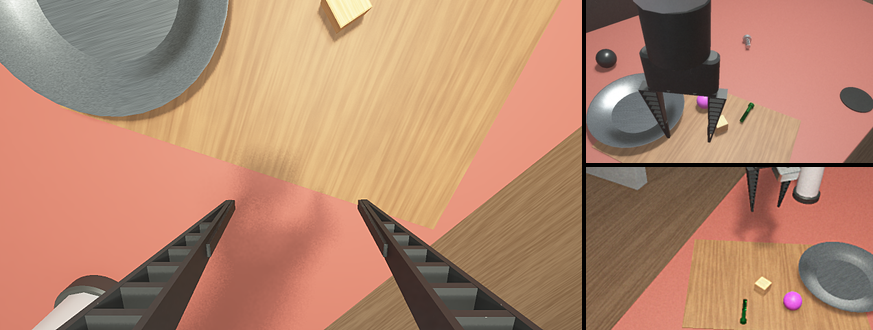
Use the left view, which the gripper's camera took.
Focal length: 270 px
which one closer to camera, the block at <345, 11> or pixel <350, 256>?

the block at <345, 11>

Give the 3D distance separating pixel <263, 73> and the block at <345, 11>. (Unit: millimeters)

90 mm

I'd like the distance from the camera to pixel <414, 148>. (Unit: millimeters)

281 mm

